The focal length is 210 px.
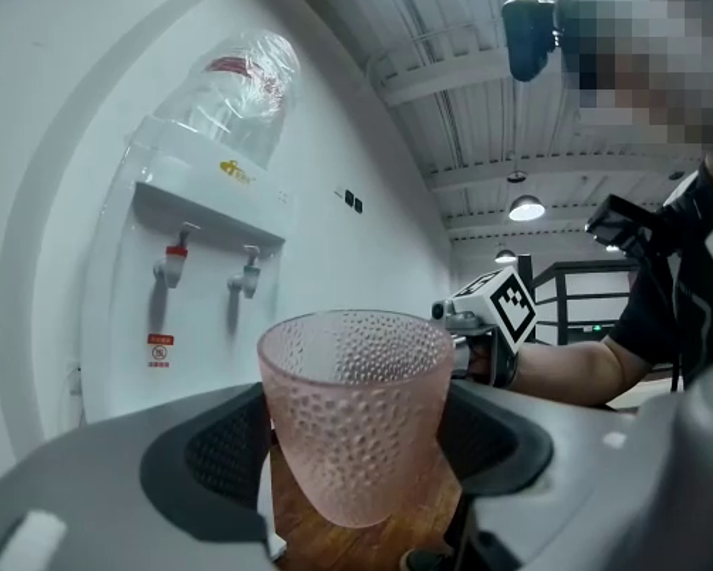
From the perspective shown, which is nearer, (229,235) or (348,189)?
(229,235)

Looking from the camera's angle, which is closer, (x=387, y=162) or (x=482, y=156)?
(x=387, y=162)

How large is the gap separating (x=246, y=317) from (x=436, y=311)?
11.63 inches

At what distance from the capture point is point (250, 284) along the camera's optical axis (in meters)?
0.29

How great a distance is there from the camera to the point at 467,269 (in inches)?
238.08

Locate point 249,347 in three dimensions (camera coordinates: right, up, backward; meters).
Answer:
(-0.182, -0.106, -0.334)

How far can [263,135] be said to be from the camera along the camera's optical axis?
1.204 feet

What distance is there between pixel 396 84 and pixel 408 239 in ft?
5.80

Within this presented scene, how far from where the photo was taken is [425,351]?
0.292 feet

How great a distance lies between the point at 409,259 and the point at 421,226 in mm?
887

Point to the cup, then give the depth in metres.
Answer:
(355, 408), 0.048 metres

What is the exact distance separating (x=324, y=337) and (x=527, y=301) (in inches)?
8.53

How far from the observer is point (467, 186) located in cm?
351.1

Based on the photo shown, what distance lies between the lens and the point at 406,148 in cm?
274.8

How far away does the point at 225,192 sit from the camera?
0.26 metres

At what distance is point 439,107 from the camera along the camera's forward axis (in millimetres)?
2083

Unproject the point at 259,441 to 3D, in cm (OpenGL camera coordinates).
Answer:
(-3.7, -6.0, -6.7)

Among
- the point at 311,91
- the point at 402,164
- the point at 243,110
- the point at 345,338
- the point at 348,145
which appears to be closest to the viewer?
the point at 345,338
